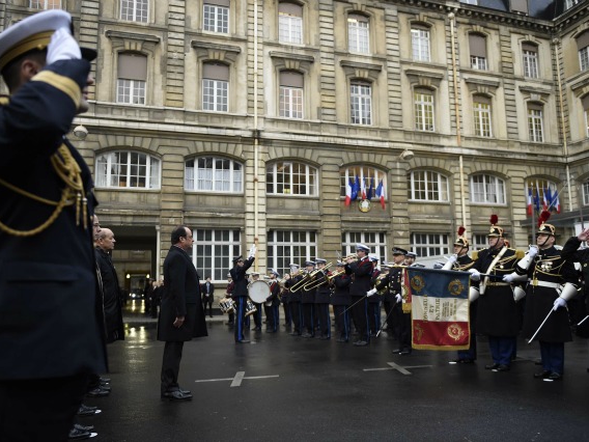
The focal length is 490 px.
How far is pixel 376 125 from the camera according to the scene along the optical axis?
25687 millimetres

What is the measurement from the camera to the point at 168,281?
20.8 feet

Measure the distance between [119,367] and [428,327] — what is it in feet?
18.2

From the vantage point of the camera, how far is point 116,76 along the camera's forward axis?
73.5 ft

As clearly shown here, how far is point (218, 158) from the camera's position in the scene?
2355 centimetres

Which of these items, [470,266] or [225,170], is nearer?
[470,266]

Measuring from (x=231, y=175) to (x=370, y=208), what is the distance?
23.6ft

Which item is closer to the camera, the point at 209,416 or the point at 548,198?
the point at 209,416

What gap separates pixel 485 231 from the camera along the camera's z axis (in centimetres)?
2680

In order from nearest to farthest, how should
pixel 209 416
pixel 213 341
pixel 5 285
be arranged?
1. pixel 5 285
2. pixel 209 416
3. pixel 213 341

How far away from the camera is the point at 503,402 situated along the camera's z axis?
19.0 feet

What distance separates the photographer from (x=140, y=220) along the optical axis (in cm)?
2183

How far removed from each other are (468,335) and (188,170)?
17418 millimetres

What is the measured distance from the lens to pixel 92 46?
22.2 meters

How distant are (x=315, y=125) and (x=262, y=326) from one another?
10609mm

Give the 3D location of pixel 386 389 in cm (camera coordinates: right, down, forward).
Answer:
(123, 225, 656)

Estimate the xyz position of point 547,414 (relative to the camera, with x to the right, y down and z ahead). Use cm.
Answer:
(269, 206, 523)

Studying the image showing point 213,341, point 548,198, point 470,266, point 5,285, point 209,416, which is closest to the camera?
point 5,285

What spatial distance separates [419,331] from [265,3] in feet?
69.7

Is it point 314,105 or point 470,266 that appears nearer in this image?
point 470,266

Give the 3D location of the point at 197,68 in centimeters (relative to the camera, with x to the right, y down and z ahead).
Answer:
(-461, -723, 2334)

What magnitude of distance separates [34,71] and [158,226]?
67.9 ft

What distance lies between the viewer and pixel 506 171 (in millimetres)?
27421
